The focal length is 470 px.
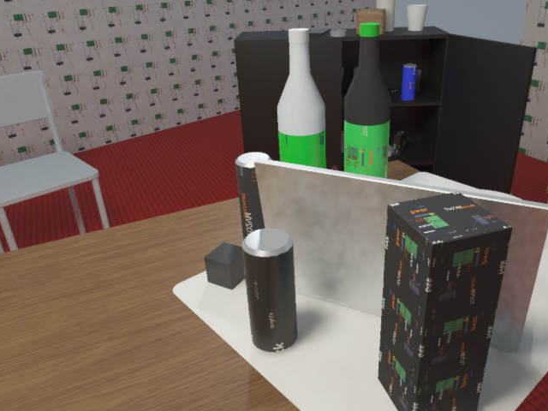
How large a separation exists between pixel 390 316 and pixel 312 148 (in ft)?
1.225

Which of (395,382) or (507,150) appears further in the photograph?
(507,150)

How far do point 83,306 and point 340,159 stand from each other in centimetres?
142.2

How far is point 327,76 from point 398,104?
0.300m

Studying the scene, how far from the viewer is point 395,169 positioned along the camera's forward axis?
0.972m

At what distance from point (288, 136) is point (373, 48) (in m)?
0.190

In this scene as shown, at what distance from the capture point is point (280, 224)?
0.564 metres

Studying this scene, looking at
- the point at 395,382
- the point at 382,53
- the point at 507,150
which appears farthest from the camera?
the point at 382,53

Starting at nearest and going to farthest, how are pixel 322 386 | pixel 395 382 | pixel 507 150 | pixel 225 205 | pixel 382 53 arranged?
pixel 395 382 < pixel 322 386 < pixel 225 205 < pixel 507 150 < pixel 382 53

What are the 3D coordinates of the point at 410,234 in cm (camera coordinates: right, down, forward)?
(10.7, 2.2, 36.3)

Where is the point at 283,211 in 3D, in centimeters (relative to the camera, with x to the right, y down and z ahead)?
(1.2, 0.7, 54.9)

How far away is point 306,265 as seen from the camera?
58.0 cm

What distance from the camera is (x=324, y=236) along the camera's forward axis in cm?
53.9

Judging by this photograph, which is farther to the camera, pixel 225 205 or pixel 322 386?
pixel 225 205

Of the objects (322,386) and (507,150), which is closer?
(322,386)

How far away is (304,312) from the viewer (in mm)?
587

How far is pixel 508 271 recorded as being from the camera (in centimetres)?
44.6

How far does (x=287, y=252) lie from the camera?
476 mm

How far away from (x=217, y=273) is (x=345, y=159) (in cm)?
31.6

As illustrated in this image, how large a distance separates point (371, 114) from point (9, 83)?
6.475ft

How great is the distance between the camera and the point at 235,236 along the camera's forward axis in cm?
76.6

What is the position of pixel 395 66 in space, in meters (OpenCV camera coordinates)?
(0.516, -0.593, 1.985)

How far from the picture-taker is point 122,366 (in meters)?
0.530
